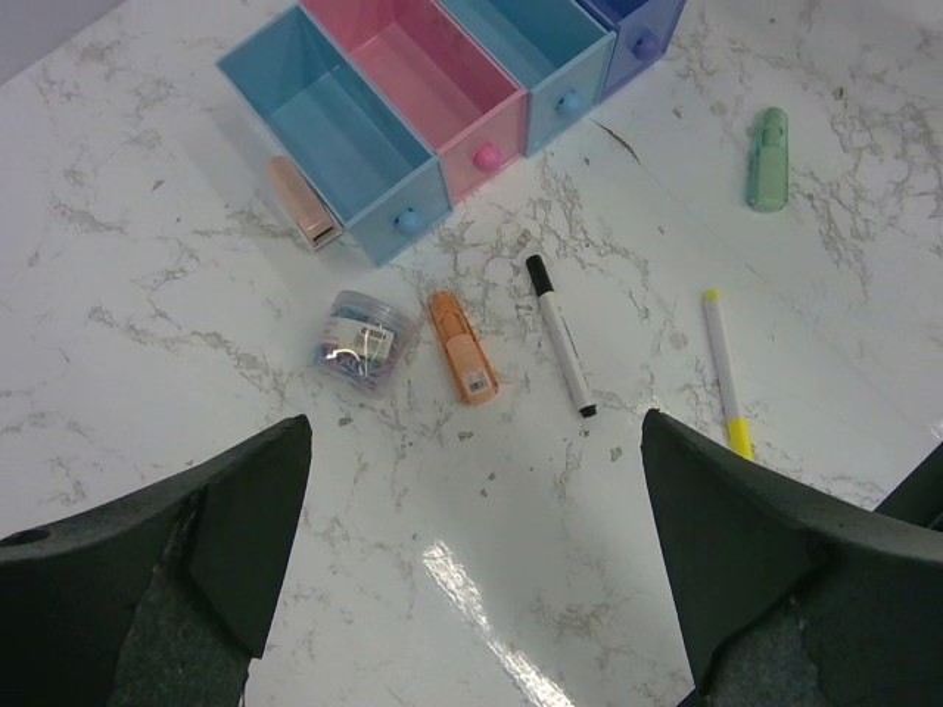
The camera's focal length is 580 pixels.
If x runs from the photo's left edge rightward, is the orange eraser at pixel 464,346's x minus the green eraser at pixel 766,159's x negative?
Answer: yes
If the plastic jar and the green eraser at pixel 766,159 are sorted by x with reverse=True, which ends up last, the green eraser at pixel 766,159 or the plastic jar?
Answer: the plastic jar
